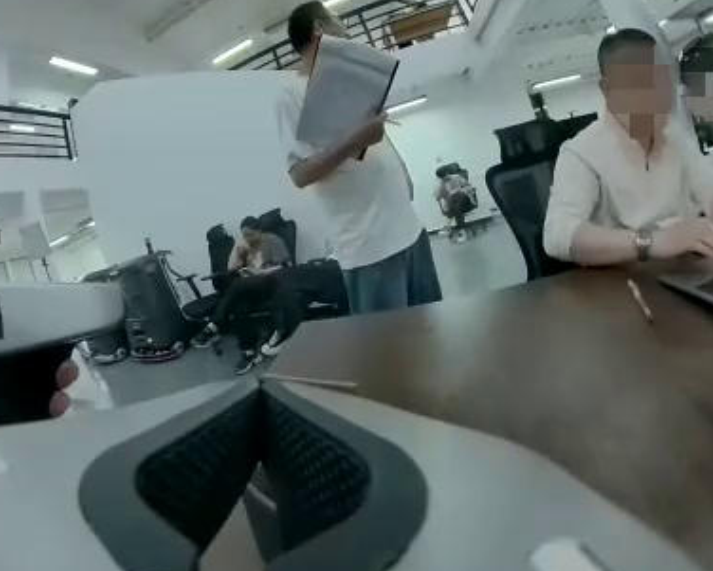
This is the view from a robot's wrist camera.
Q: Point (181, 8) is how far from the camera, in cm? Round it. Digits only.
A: 331
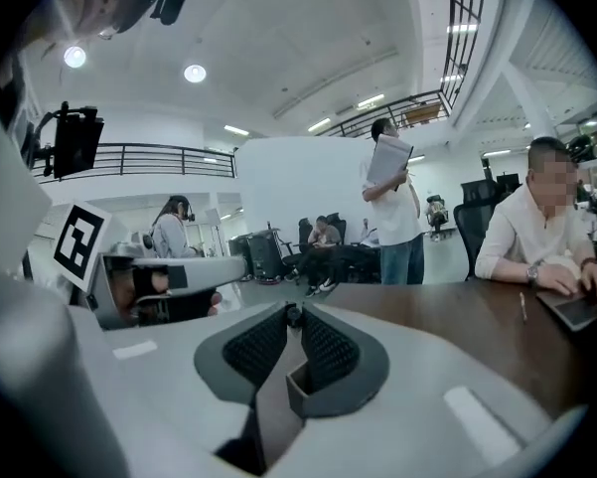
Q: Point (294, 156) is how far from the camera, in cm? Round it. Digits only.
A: 282
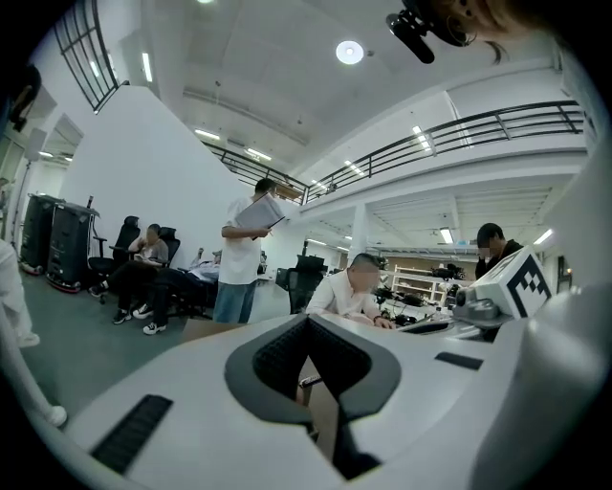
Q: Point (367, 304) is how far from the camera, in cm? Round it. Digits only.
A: 103
